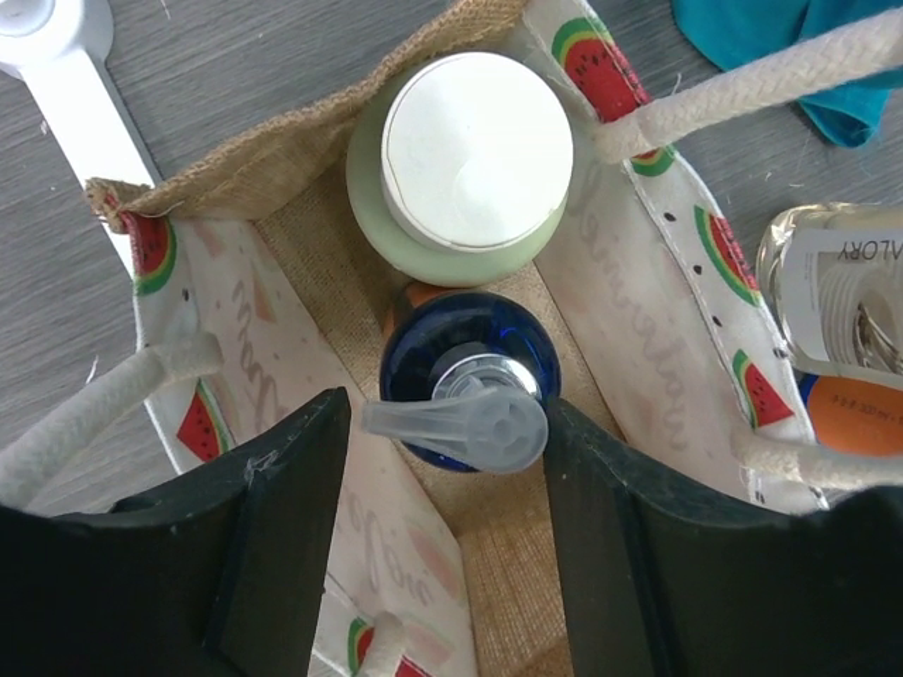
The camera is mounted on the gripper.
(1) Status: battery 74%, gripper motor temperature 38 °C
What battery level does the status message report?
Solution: 74%
(2) Need the left-right offset of the cream cap near (477,148) wrt the fingertips. I need it in inches. Use a full sentence.
Solution: The TCP must translate sideways to align with the cream cap near (477,148), by 0.3 inches right.
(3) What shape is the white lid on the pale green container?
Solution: The white lid is round.
(4) What's the remaining forward stroke to the bag near (212,171) (inches)? Use a full sentence.
Solution: The axial distance from the jaws to the bag near (212,171) is 1.5 inches.
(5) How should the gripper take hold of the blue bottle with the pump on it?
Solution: Grip it gently around its body and keep it upright, without pressing down on the pump.
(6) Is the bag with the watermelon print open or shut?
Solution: It's open.
